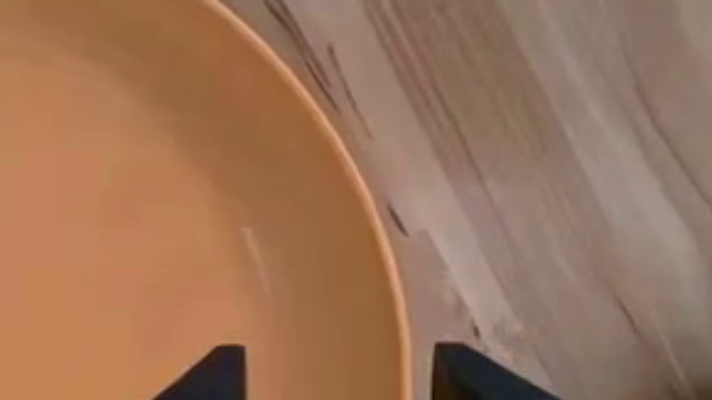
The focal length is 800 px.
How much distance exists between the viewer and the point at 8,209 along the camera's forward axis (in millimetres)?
228

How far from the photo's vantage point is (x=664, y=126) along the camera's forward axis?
0.685 ft

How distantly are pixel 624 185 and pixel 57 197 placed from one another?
156 millimetres

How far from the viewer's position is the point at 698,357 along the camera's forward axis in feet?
0.725

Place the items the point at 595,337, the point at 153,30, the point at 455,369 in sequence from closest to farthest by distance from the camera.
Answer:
1. the point at 455,369
2. the point at 153,30
3. the point at 595,337

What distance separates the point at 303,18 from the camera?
210 mm

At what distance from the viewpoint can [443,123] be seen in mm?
213

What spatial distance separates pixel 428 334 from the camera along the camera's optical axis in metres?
0.226

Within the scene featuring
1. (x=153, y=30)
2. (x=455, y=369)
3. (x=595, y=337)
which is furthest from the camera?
(x=595, y=337)

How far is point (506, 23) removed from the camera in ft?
0.677

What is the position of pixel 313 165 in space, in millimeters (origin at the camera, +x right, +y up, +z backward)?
(-11, 9, -201)

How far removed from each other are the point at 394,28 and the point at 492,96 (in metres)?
0.031

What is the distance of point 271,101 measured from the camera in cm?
19.8

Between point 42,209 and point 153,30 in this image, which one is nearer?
point 153,30

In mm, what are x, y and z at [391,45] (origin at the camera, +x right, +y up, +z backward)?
(9, 40, -210)

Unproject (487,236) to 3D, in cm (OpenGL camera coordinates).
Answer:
(3.5, -1.0, -21.8)

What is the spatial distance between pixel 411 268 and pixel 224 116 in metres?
0.066

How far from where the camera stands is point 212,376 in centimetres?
8.9

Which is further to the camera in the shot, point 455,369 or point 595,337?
point 595,337

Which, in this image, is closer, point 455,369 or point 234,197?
point 455,369

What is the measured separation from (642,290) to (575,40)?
6.8 cm

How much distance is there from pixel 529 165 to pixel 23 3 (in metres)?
0.141
